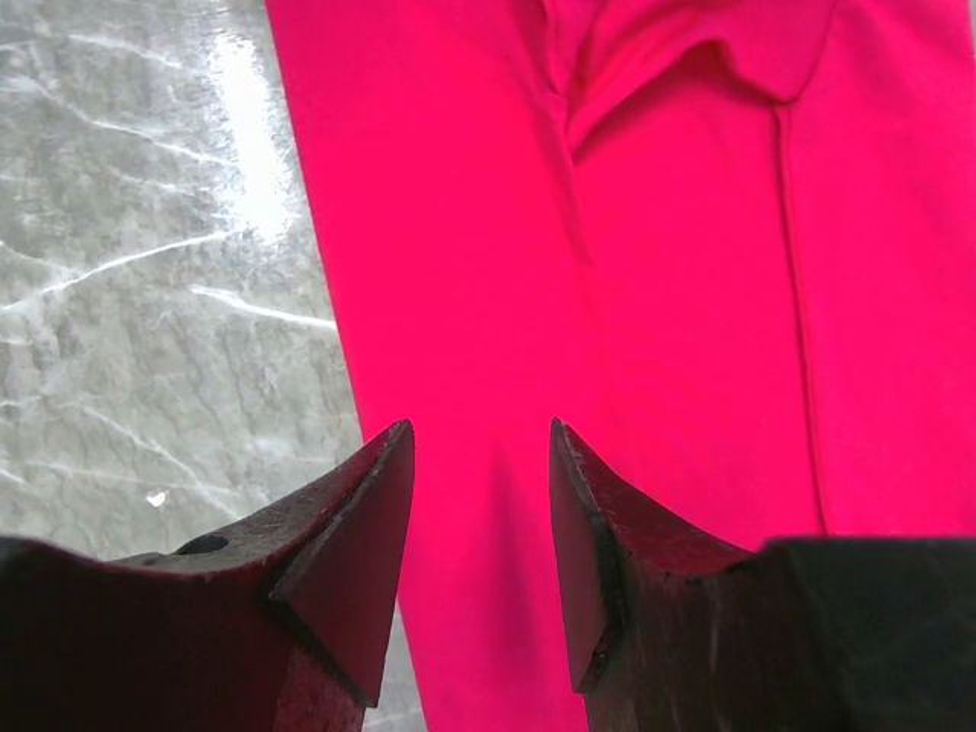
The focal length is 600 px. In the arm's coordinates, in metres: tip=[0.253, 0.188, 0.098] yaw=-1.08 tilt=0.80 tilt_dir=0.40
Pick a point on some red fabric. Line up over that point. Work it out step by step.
Red fabric: pixel (673, 227)
Where the gripper would land: (469, 393)
Gap right in the picture ≈ 0.079 m
Gap up in the picture ≈ 0.065 m
Picture right, in the arm's axes = (cos(yaw), sin(yaw)) = (cos(-1.08), sin(-1.08)) = (0.471, -0.882)
Picture up, in the arm's axes = (-sin(yaw), cos(yaw)) = (0.882, 0.471)
Move = gap right × picture right + gap up × picture up = 0.079 × (0.471, -0.882) + 0.065 × (0.882, 0.471) = (0.095, -0.039) m
Goal = tip + move = (0.253, 0.188) + (0.095, -0.039) = (0.348, 0.149) m
Distance to move = √(0.095² + (-0.039)²) = 0.103 m
Lined up to begin with (within 0.02 m)? 0.103 ≥ 0.02, so no
